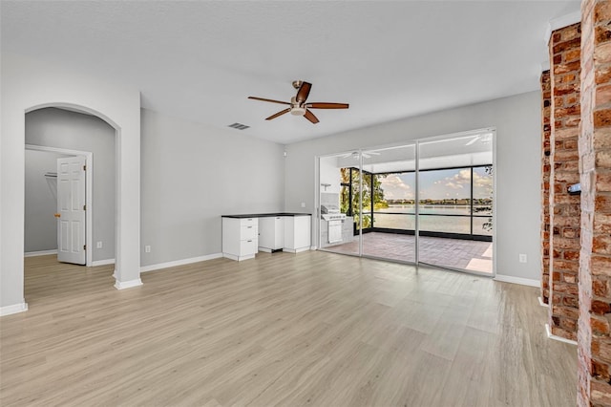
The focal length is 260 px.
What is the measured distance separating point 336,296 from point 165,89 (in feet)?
12.0

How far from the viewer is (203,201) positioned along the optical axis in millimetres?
5215

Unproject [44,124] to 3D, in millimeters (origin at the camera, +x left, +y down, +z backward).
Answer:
(4387, -1323, -4324)

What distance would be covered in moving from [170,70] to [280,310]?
3109 mm

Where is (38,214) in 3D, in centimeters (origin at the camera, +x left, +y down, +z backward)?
(568, 23, -548)

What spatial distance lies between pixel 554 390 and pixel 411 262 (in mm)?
3241

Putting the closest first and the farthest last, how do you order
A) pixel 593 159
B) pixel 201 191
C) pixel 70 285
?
pixel 593 159, pixel 70 285, pixel 201 191

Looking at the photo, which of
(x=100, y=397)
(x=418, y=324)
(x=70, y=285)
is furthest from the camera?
(x=70, y=285)

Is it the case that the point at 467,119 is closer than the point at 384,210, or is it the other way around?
the point at 467,119

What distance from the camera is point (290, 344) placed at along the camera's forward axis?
2.12 metres

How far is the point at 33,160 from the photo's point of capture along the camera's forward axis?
550cm

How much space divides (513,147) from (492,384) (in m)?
3.45

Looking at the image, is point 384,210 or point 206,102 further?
point 384,210

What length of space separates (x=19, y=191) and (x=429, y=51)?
467cm

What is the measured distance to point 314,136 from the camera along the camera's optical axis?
6129 millimetres

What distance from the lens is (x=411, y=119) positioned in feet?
15.7

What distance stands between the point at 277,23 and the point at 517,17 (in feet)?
6.94

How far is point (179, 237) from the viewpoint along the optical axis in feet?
15.8

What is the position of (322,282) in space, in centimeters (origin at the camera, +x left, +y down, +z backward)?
(-24, 115, -377)

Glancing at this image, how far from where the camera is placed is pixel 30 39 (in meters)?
2.56

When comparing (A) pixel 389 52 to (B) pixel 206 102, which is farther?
(B) pixel 206 102

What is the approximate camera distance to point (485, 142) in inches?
176

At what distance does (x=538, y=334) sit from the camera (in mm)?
2260
